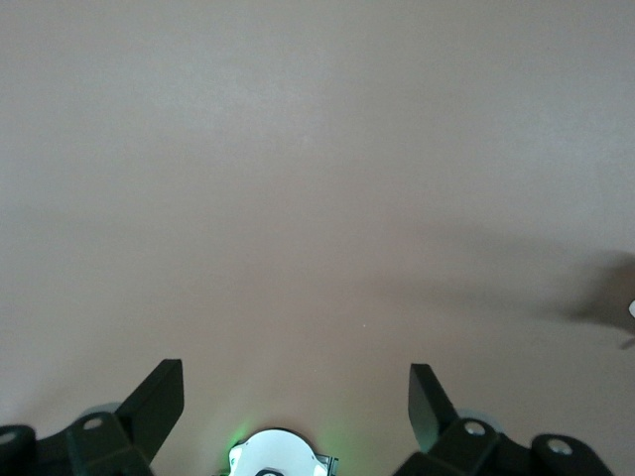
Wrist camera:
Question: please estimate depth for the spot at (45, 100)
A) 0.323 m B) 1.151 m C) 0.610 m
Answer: C

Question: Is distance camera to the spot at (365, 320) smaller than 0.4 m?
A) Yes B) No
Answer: B

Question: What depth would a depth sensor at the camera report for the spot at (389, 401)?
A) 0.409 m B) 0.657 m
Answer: B

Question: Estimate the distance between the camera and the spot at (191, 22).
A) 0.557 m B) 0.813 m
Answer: A

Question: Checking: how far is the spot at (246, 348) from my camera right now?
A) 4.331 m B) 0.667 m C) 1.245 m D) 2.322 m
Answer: B

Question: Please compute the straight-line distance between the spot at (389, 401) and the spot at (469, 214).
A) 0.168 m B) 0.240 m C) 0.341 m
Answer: C

